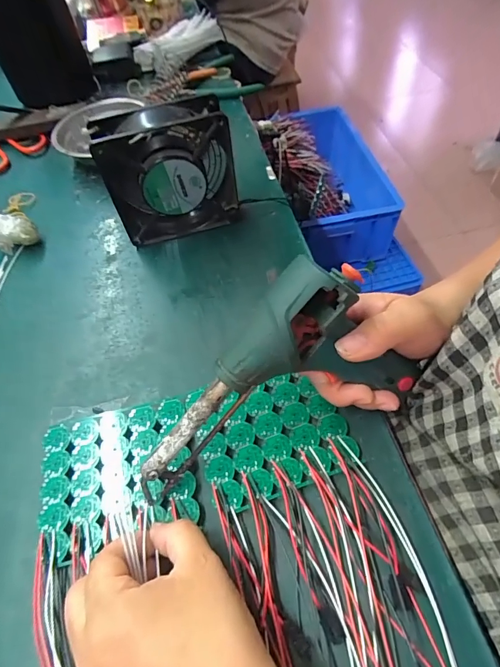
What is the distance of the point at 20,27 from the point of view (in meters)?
0.586

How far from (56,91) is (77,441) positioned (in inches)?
28.64

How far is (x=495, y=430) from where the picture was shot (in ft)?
0.686

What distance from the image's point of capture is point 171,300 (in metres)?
0.371

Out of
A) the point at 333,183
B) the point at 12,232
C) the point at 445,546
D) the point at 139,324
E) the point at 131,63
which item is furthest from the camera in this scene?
the point at 333,183

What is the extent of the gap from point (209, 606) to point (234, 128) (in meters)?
0.520

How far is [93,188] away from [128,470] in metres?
0.368

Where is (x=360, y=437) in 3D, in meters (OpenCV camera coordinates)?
(0.082, 0.077, 0.286)

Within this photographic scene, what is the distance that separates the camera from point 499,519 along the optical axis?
0.226m

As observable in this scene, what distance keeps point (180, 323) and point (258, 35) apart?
45.43 inches

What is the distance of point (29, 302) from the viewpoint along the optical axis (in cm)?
38.2

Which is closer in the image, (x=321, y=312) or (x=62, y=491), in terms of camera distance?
(x=321, y=312)

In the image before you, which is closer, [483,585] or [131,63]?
[483,585]

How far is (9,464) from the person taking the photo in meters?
0.290

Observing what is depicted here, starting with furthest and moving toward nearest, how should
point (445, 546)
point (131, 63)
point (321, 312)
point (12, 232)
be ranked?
point (131, 63) → point (12, 232) → point (445, 546) → point (321, 312)

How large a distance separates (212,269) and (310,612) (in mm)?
292

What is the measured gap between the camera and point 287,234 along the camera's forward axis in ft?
1.332

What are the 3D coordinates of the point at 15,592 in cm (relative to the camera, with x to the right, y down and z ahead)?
(-15.0, 16.5, 24.5)

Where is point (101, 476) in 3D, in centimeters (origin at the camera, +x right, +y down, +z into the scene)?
(-10.5, 10.1, 27.3)

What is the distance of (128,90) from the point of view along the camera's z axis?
62.9 cm

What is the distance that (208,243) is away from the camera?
418 mm

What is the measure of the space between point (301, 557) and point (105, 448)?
155 millimetres

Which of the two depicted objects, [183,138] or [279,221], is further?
[279,221]
